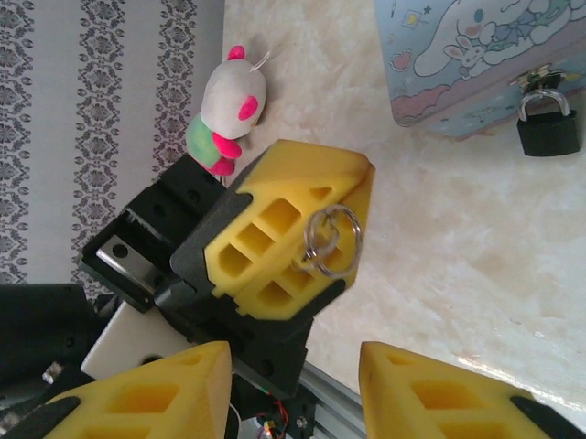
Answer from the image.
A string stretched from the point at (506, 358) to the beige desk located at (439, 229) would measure 11 cm.
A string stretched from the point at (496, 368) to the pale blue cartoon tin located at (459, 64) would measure 22 cm.
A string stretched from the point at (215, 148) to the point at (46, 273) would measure 37 cm.
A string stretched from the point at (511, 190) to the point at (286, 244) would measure 23 cm.
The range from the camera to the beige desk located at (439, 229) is 32 cm.
